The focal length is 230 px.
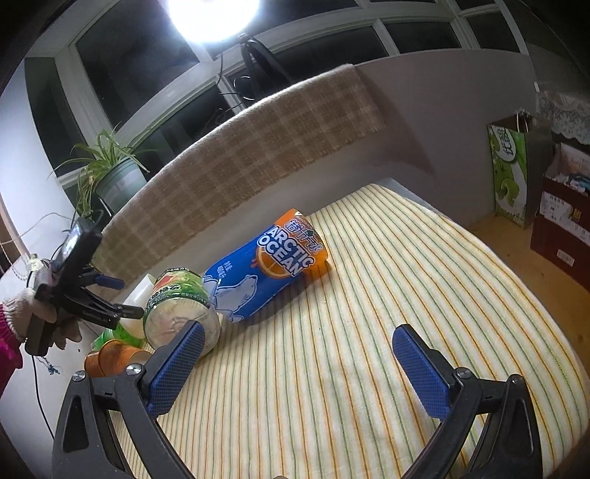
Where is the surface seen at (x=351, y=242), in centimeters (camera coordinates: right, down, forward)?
(6.2, -1.5, 25.2)

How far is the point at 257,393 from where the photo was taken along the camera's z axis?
0.520 ft

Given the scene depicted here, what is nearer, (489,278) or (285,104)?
(489,278)

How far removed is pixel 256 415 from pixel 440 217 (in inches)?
9.92

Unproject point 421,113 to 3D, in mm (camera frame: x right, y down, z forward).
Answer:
(228, -260, 309)

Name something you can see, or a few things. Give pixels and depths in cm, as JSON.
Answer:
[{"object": "blue Arctic Ocean bottle", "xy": [266, 265], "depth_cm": 21.1}, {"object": "cup", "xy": [142, 291], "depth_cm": 29.9}]

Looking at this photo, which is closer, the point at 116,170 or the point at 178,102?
the point at 116,170

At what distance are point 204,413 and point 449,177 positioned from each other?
566 millimetres

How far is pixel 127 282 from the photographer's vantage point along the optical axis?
0.41 metres

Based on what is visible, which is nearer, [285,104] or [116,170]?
[285,104]

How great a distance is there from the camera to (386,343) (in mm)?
144

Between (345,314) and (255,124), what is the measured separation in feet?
0.96

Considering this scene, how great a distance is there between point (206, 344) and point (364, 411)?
0.17 meters

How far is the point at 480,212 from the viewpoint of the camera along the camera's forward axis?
1.441 ft

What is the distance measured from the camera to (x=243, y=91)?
2.788 feet

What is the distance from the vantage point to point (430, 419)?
3.44 inches

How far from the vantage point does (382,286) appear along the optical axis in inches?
7.26

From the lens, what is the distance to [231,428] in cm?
13.9
